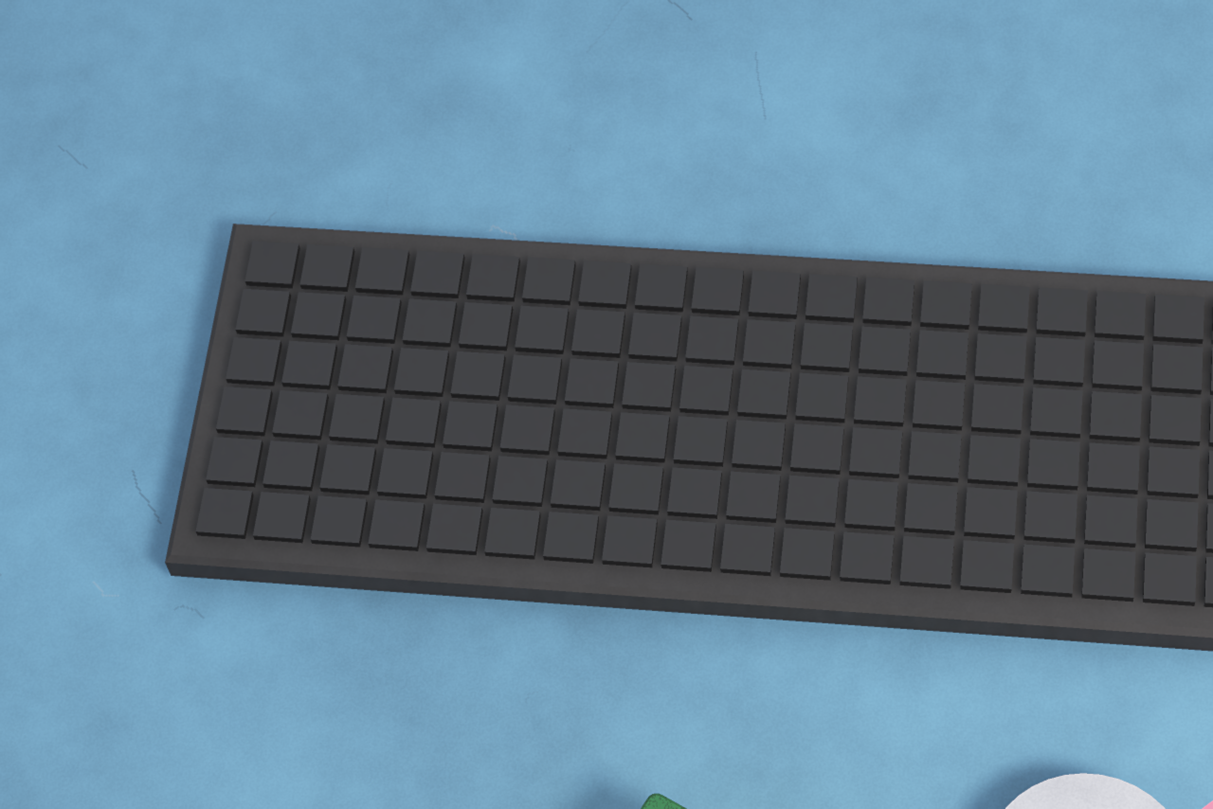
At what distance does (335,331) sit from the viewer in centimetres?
106.8

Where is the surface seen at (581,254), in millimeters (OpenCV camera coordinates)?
(-8, -51, 1079)

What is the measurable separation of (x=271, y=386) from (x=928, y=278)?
0.727 ft

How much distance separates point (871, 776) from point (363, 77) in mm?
321

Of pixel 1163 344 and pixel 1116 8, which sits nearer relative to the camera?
pixel 1163 344

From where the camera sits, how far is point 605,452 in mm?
1038

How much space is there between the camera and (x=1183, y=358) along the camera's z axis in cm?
103.8

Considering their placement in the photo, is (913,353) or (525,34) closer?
(913,353)

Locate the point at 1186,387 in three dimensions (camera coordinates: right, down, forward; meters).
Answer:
(0.188, -0.005, 1.033)

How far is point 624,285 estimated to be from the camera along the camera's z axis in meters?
1.07

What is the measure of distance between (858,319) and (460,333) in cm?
13.2

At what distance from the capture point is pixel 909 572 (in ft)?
3.31

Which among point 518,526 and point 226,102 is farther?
point 226,102

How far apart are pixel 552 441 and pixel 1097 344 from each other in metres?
0.18

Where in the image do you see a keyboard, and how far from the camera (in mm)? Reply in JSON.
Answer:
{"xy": [708, 435], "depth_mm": 1038}

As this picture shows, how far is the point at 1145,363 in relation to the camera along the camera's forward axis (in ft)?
3.42

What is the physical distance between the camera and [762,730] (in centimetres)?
100.5

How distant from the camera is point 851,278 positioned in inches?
41.84
